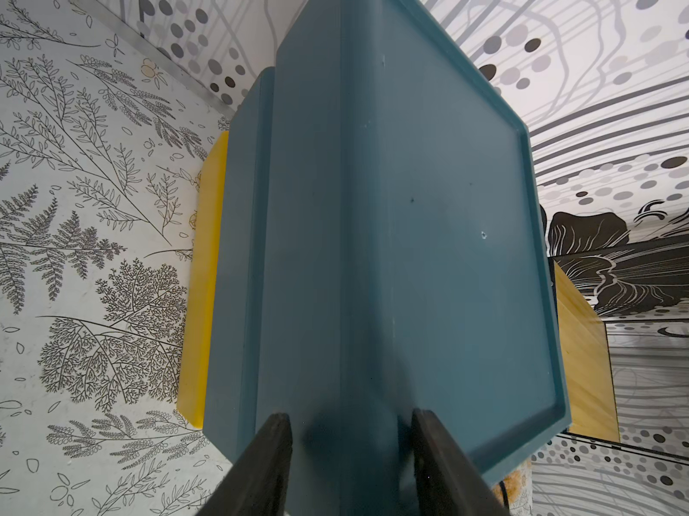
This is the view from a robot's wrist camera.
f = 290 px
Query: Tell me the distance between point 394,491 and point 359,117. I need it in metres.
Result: Approximately 0.112 metres
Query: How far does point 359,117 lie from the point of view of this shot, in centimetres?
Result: Approximately 10.7 centimetres
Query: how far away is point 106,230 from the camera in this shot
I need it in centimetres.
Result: Approximately 22.6 centimetres
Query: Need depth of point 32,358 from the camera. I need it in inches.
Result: Approximately 7.5 inches
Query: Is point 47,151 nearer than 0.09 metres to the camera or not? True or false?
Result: False
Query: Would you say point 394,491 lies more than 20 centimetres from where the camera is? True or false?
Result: False
